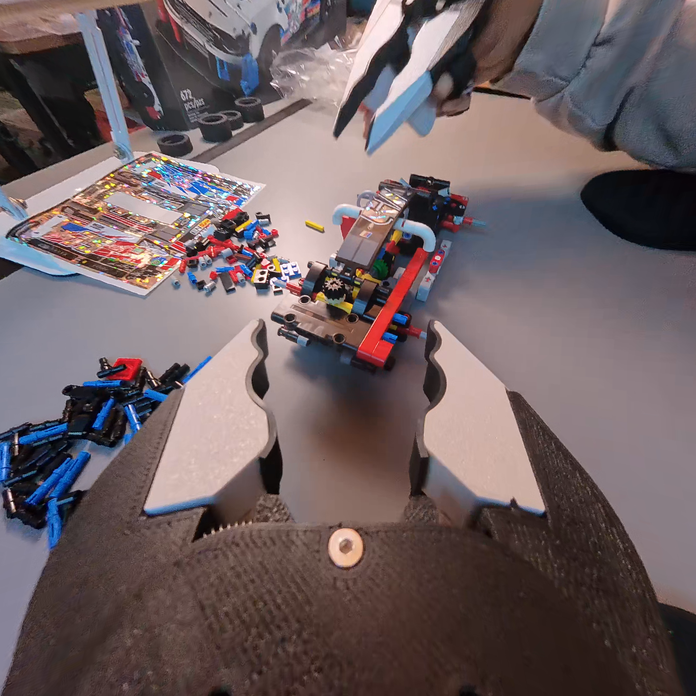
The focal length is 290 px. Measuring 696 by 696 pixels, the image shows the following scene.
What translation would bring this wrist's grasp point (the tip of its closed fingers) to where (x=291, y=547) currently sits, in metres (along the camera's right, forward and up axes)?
(-0.010, -0.103, -0.049)

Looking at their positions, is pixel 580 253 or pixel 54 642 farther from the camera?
pixel 580 253

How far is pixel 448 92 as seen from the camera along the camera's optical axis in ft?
0.781

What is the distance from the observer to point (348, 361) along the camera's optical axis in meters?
0.186

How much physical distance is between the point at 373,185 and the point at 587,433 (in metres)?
0.326

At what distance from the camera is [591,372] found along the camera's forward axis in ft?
0.662

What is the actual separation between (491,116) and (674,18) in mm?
292

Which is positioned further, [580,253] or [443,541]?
[580,253]

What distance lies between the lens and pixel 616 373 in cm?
20.1

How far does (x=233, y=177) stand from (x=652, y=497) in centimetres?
47.1

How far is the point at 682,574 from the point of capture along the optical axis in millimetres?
137

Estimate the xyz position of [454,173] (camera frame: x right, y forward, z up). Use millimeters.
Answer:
(135, 371, 221)

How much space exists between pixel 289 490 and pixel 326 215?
0.272 meters

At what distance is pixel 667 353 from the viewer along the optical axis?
0.210 meters

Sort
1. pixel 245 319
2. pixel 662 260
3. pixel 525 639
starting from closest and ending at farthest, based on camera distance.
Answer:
pixel 525 639 → pixel 245 319 → pixel 662 260

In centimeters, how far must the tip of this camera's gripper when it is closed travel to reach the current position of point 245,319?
11.4

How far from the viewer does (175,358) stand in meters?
0.210

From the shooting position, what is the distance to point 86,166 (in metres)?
0.382

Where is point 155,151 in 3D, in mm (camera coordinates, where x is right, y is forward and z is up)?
(-273, 414, 279)

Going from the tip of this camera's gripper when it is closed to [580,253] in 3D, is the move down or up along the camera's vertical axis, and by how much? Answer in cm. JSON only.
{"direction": "up", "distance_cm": 7.5}

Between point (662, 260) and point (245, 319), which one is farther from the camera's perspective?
point (662, 260)

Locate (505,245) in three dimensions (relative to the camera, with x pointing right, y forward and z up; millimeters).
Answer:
(154, 285, 100)

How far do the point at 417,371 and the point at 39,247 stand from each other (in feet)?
1.149

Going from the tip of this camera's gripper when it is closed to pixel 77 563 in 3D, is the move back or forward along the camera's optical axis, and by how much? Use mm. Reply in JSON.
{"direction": "back", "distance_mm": 101}

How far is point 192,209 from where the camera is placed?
319 millimetres

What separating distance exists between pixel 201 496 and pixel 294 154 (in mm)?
458

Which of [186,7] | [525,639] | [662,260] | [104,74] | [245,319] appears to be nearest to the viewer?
[525,639]
